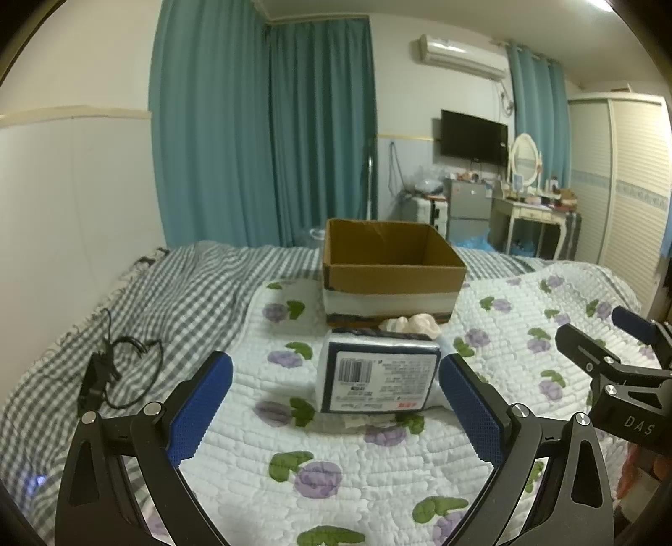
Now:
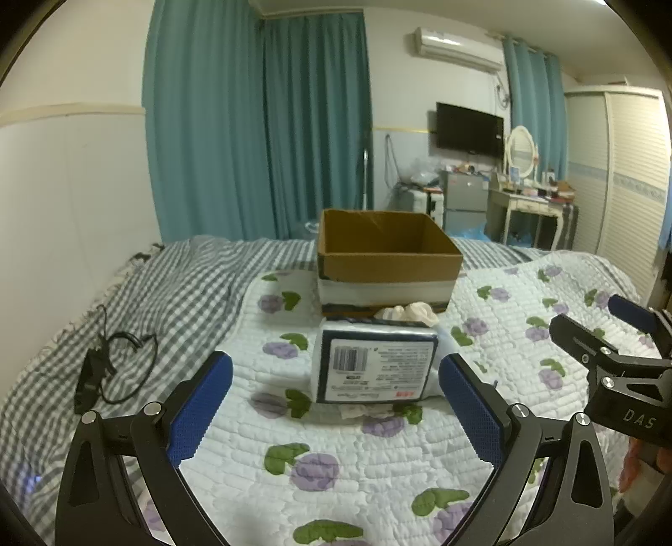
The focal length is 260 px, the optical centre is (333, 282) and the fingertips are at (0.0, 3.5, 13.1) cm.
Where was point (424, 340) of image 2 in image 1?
[427, 353]
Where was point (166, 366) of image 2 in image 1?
[171, 373]
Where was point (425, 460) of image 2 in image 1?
[426, 469]
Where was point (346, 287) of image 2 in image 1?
[350, 298]
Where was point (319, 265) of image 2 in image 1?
[324, 276]
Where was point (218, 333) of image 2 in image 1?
[223, 341]
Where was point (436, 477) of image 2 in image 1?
[436, 485]
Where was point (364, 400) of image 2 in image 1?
[367, 410]
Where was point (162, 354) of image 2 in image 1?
[168, 361]
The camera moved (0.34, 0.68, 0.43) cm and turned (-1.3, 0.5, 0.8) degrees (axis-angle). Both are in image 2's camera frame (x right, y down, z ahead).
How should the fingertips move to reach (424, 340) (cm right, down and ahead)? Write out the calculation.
In image 1: (427, 353)
Lens distortion: small
With the camera's turn undone = (427, 353) rotated by (1.3, -0.5, -0.8) degrees = (425, 345)
Disparity in y = 345 - 340 = 5 px, too small to triangulate
Estimated depth ≈ 22.8 cm
Right of the camera ≈ 8.5 cm
Down from the camera ≈ 5.4 cm
From the fingertips = (right, down, depth) - fingertips = (8.5, 5.4, 22.8) - (0.0, 3.5, 13.1) = (8.5, 1.9, 9.7) cm
If I closed now, would that point be between the fingertips? no
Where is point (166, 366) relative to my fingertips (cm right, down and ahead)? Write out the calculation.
In image 1: (171, 373)
Lens distortion: too large to triangulate
Estimated depth ≈ 26.5 cm
Right of the camera ≈ -21.1 cm
Down from the camera ≈ 10.6 cm
From the fingertips = (right, down, depth) - fingertips = (-21.1, 10.6, 26.5) - (0.0, 3.5, 13.1) = (-21.1, 7.1, 13.4) cm
If I closed now, would that point be between the fingertips? no
